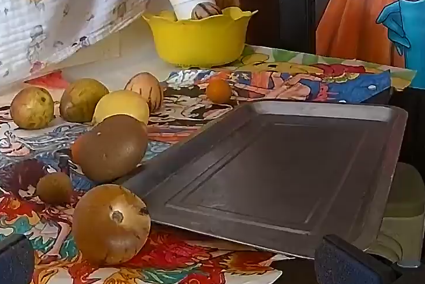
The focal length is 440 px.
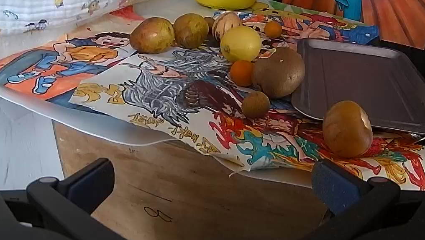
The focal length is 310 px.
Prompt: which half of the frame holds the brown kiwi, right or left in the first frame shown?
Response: Left.

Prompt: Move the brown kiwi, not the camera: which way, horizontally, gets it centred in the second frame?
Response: Left.

